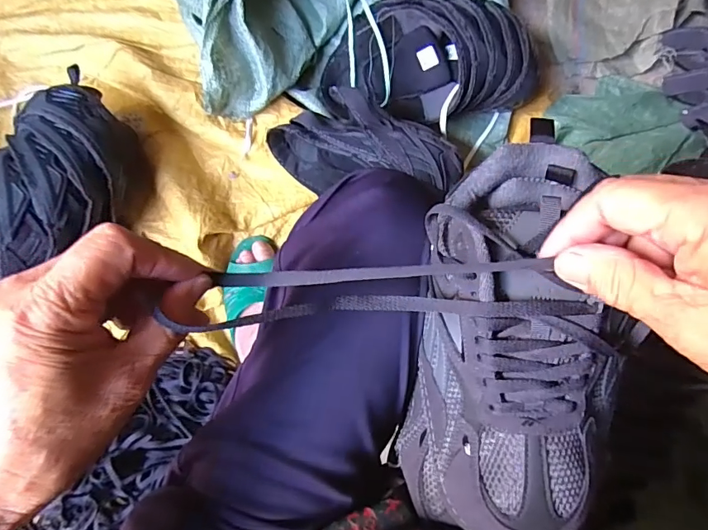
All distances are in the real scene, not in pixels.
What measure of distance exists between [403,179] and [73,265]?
0.651 ft

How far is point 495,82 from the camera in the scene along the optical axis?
0.660 m

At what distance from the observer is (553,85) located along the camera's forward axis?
78.3 cm

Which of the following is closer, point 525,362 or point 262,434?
point 525,362

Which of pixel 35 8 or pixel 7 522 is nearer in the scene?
pixel 7 522

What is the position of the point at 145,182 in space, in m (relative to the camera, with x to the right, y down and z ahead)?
(-0.302, -0.123, 0.744)

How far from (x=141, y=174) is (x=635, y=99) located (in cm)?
81.2

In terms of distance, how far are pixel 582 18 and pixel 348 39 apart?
40.9 cm

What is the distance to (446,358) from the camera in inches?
10.96

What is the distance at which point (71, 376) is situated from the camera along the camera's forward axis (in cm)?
20.4

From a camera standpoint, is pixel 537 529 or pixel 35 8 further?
pixel 35 8

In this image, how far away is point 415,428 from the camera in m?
0.315

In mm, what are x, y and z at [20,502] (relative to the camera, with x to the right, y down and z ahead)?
(-134, 98, 209)

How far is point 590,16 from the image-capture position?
2.590ft

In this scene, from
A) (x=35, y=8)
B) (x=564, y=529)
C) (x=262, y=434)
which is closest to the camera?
(x=564, y=529)

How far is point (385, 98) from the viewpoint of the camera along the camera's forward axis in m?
0.726

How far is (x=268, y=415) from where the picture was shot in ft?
1.020

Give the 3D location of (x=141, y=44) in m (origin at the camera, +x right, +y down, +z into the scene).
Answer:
(-0.309, -0.328, 0.753)

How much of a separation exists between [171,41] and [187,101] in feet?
0.394

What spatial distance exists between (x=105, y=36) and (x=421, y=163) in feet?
1.704

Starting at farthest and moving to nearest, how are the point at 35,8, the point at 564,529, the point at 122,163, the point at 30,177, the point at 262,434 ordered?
the point at 35,8 > the point at 122,163 > the point at 30,177 > the point at 262,434 > the point at 564,529

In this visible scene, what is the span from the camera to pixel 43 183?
605 mm

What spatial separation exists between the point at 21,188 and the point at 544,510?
0.643 m
